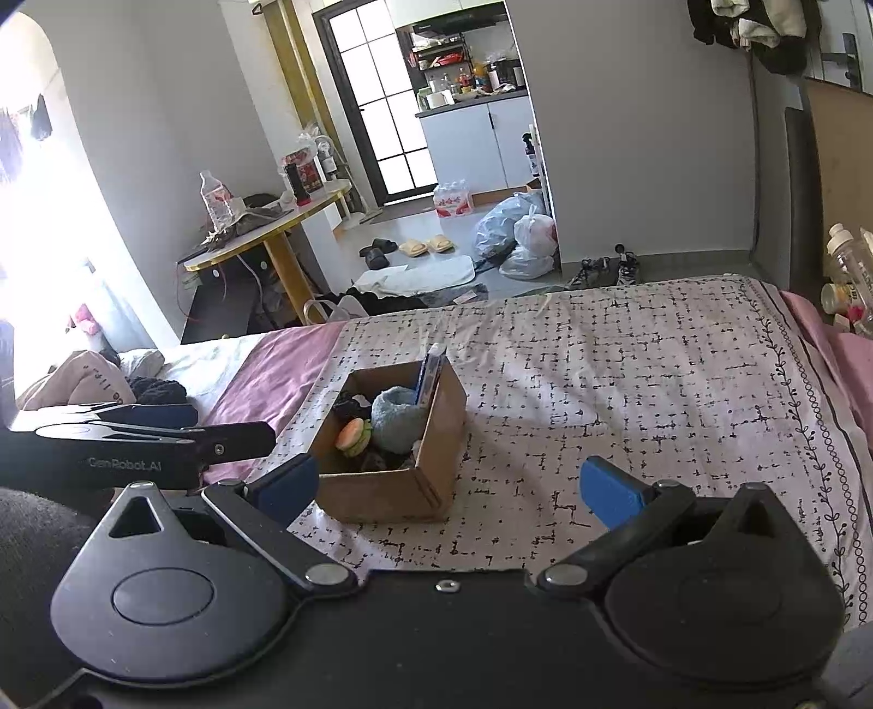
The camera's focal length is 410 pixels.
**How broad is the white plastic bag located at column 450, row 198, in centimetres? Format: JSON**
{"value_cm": 24.6}

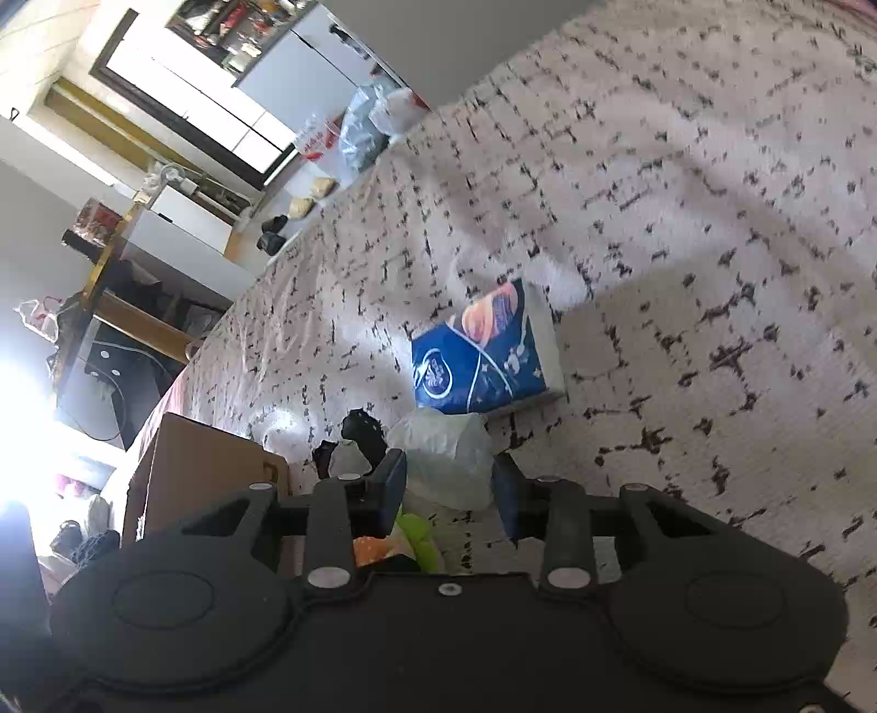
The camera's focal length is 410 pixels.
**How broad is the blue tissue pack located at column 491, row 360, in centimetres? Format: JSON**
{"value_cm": 5.0}

